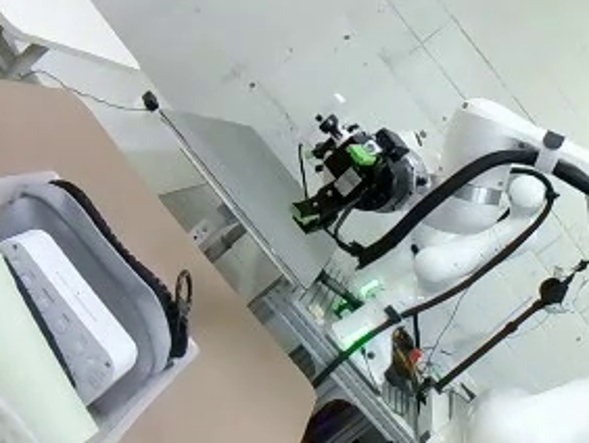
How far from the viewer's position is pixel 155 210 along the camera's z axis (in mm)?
1102

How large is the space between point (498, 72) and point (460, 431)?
298.8 cm

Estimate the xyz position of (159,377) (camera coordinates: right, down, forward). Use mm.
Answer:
(-110, 121, 589)

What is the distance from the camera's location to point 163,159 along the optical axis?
7.798 feet

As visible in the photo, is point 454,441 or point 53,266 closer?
point 53,266

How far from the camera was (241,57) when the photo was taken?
3.883 m

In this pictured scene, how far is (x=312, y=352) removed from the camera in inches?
82.47

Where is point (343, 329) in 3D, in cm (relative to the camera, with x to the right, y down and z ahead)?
(13.5, 30.2, 210.7)

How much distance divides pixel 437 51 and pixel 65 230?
3.314 m

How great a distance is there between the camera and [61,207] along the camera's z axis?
604mm

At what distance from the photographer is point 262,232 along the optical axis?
6.959 ft

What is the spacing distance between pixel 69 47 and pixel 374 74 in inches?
100.84

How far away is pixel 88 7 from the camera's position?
170.5 cm

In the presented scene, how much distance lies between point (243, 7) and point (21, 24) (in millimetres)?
2757

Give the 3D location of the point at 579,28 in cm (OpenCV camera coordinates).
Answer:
(136.9, -99.8, 348.8)

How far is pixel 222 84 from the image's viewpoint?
3911mm

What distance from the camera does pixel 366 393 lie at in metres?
2.047

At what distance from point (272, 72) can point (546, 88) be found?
54.33 inches

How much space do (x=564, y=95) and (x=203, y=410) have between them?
10.510ft
